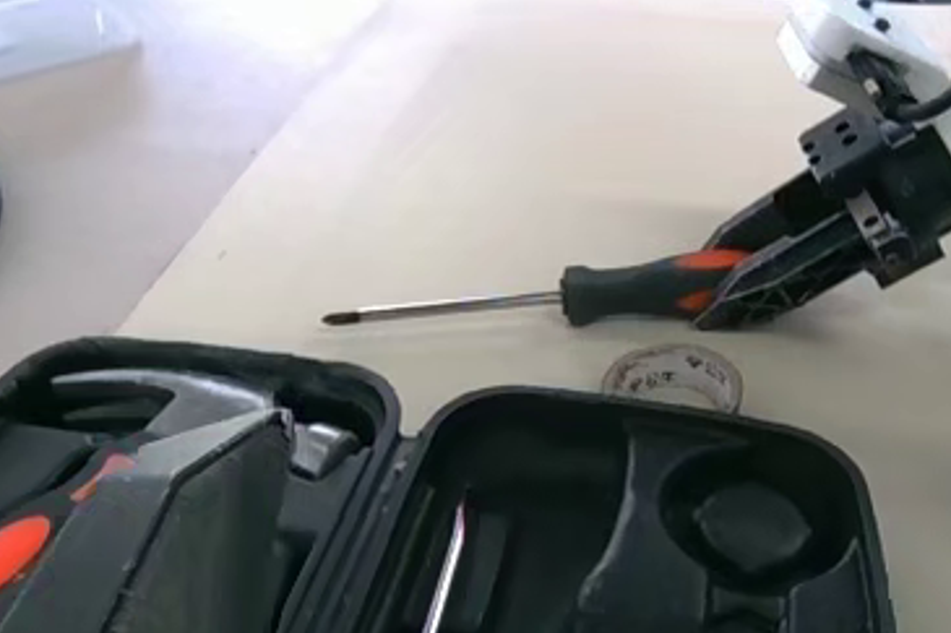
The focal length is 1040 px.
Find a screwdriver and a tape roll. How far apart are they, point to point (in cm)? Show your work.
Screwdriver: pixel (663, 287), depth ≈ 40.2 cm
Tape roll: pixel (686, 376), depth ≈ 38.0 cm
Offset across the image ≈ 3.5 cm
Depth offset = 40.2 - 38.0 = 2.2 cm
Distance = √(offset across the image² + depth offset²) = √(3.5² + 2.2²) = 4.1 cm
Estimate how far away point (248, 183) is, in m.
0.52
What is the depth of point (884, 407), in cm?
38.3
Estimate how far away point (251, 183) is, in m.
0.52
